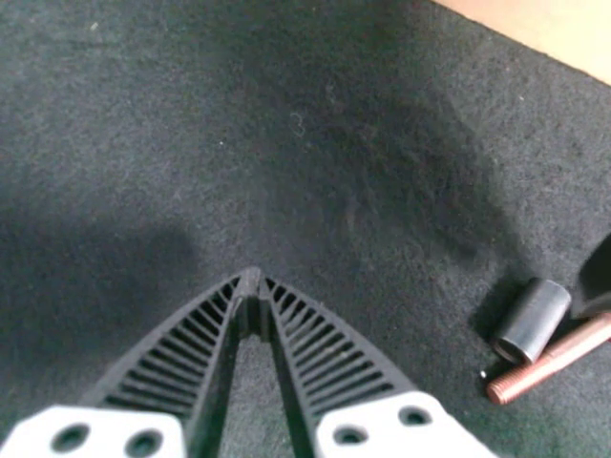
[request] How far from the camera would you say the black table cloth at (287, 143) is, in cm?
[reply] 16.5 centimeters
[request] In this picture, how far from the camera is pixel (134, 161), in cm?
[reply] 14.9 centimeters
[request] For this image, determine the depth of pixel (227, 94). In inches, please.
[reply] 6.4 inches
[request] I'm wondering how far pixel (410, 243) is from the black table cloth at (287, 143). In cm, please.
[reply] 6.1 centimeters
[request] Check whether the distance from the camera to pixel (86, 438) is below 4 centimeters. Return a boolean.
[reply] False
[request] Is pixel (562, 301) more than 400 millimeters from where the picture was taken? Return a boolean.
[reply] False
